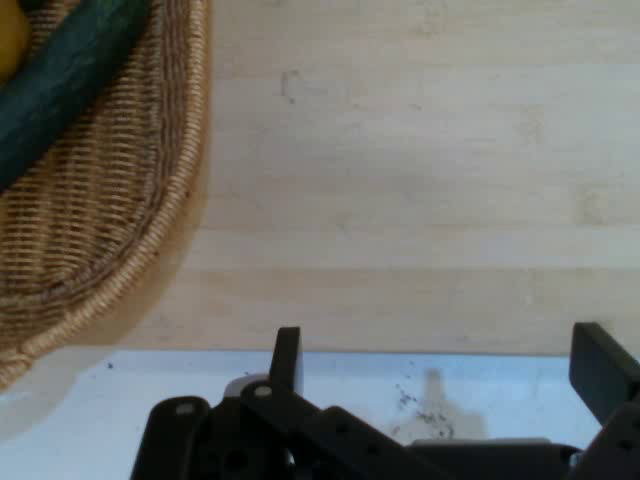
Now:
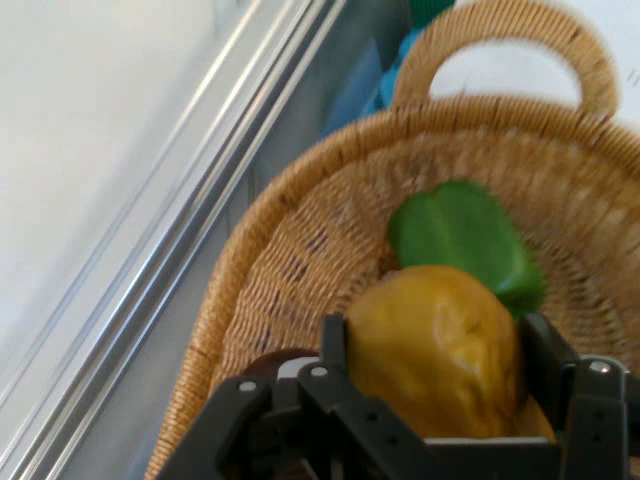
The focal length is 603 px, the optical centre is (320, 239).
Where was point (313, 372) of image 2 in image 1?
on the gripper
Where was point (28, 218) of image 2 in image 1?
out of view
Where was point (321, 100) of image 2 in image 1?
out of view
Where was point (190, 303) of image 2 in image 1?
out of view
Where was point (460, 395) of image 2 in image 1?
out of view
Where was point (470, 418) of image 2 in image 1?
out of view
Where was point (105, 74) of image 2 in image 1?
out of view
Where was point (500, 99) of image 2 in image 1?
out of view
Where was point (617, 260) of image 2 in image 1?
out of view
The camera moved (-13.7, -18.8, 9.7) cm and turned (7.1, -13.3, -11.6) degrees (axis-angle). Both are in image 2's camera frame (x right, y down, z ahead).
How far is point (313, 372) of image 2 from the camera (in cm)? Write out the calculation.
In image 1: it moves with the camera, so can't triangulate
Depth by eye ≈ 13.4 cm
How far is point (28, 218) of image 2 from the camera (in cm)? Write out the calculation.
In image 1: out of view, so can't triangulate
Depth by eye ≈ 45.6 cm
